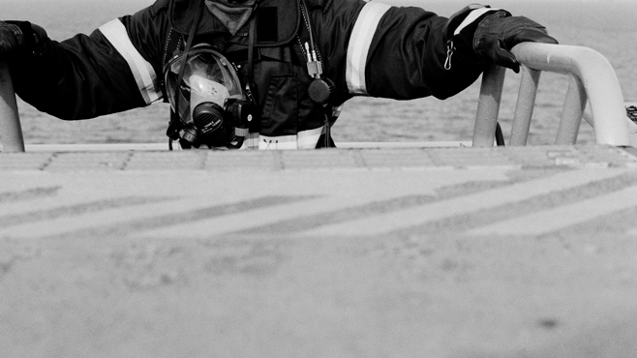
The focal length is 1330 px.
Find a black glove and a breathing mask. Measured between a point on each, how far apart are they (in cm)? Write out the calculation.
Black glove: at (505, 37), depth ≈ 255.8 cm
Breathing mask: at (206, 100), depth ≈ 286.0 cm
Gap in the image plane ≈ 59.7 cm
Depth gap = 286.0 − 255.8 = 30.2 cm
Total distance = √(gap in the image plane² + depth gap²) = √(59.7² + 30.2²) = 66.9 cm
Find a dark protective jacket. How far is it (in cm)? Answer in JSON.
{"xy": [274, 55], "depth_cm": 300.0}
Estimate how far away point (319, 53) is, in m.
3.014
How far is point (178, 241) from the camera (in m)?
1.769
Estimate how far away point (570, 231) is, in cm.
178.6
